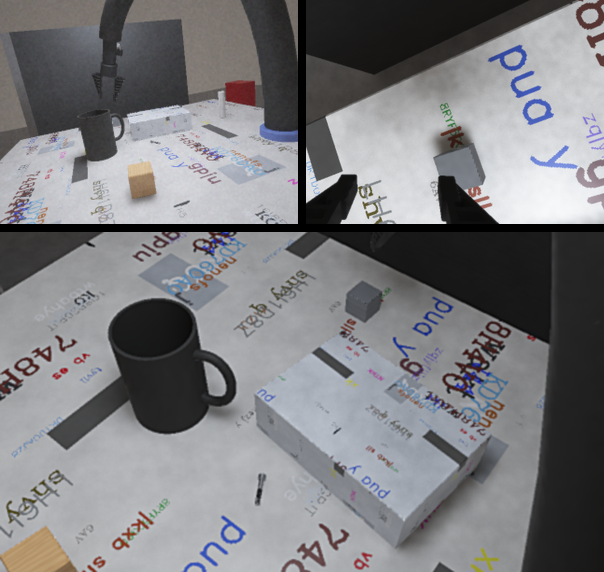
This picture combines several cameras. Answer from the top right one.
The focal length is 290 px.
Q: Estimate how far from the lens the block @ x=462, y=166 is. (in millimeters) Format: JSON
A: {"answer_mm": 219}
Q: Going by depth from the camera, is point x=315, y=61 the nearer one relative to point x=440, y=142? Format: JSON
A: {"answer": false}
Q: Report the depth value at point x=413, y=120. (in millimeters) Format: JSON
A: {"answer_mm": 256}
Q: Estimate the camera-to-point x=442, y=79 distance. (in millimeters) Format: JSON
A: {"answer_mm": 252}
